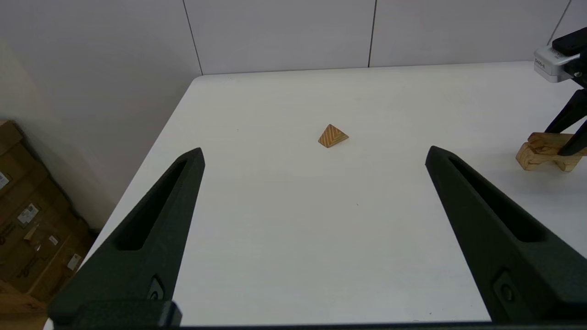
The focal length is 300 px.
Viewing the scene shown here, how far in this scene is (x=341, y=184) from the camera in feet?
1.325

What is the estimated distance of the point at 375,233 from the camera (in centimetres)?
34.2

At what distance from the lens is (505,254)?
0.250 feet

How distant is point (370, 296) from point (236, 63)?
1.942 feet

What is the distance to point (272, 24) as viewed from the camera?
636 millimetres

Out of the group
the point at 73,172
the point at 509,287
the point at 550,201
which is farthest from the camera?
the point at 73,172

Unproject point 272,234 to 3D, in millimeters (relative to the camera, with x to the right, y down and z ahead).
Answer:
(-29, 77, 345)

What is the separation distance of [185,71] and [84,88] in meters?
0.270

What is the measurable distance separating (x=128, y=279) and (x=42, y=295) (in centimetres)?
126.6

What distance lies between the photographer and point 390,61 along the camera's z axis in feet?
2.272

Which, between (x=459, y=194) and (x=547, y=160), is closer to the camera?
(x=459, y=194)

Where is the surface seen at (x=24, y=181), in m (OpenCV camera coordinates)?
(-0.837, 0.038, 0.899)

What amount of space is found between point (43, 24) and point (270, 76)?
1.636 ft

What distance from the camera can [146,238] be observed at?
0.271 feet

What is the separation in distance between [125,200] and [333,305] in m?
0.302

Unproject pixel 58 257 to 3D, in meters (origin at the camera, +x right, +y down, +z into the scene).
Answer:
(-0.838, 0.310, 1.027)

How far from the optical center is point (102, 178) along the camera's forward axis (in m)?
0.948

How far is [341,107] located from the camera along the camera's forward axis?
563mm

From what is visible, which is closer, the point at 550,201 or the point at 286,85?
the point at 550,201

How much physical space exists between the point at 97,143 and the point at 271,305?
32.33 inches

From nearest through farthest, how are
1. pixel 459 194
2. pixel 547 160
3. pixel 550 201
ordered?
pixel 459 194 < pixel 550 201 < pixel 547 160

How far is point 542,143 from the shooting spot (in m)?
0.389

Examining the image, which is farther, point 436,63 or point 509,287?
point 436,63
